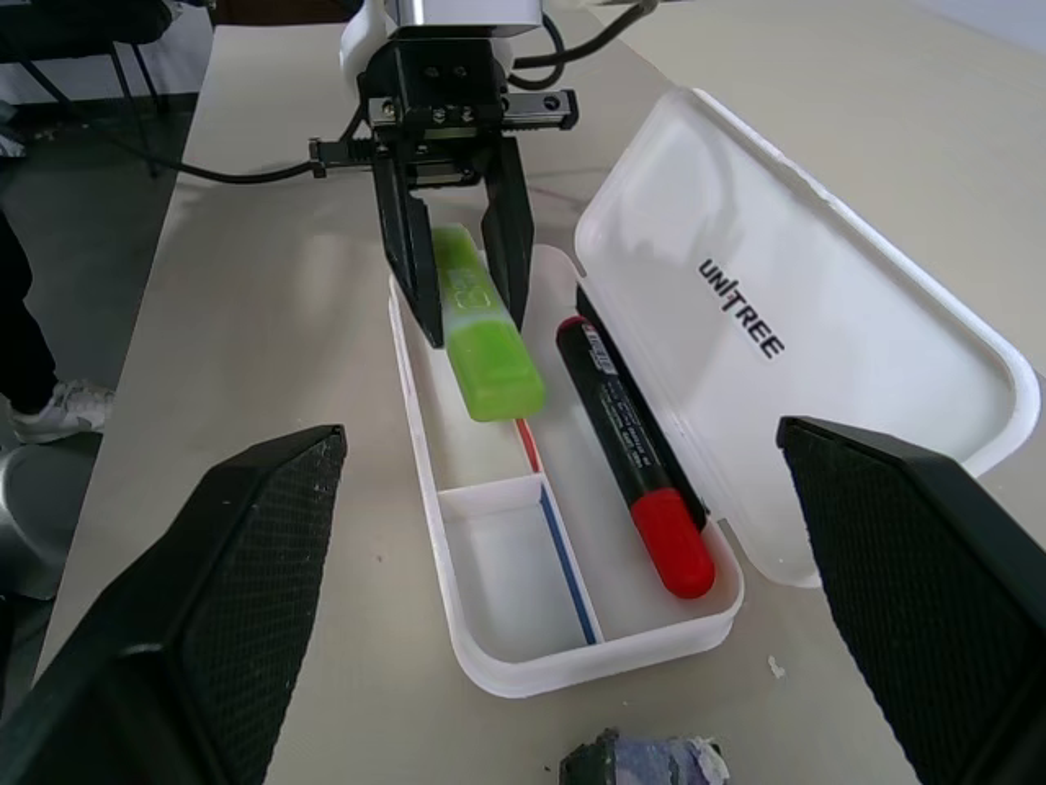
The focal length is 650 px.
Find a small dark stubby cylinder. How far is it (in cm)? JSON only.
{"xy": [670, 532], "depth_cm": 19.5}
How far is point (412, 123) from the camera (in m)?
0.214
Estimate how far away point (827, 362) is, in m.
0.186
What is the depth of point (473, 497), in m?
0.205
